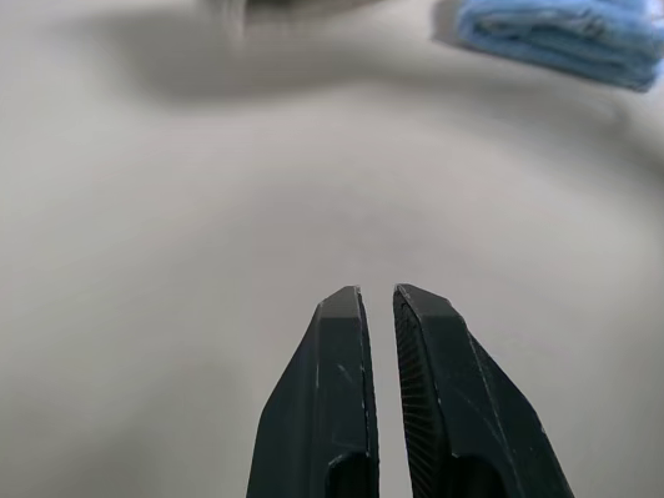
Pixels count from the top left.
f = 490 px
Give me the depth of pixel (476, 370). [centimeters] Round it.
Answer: 7 centimeters
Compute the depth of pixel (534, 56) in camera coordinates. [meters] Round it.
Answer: 0.37 meters
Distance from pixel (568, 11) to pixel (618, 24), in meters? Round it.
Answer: 0.04 meters
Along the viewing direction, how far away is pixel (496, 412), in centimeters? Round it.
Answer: 6 centimeters
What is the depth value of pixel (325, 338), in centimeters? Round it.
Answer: 7 centimeters
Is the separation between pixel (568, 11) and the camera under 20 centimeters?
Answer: no
